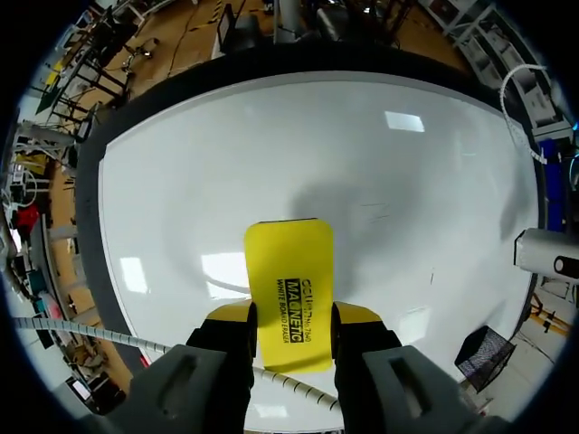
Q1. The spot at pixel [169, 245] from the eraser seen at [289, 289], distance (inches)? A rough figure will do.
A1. 6 inches

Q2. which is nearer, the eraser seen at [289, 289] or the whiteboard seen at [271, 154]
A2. The eraser

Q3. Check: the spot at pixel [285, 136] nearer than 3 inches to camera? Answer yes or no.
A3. No

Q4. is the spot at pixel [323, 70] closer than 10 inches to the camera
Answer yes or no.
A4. Yes

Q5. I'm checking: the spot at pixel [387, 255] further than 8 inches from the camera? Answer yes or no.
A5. No

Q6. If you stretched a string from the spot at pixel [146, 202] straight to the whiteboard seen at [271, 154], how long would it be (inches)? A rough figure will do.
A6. 6 inches

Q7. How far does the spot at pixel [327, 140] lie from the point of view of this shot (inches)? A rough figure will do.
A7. 7 inches

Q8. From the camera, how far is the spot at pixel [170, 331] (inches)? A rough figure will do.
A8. 7 inches

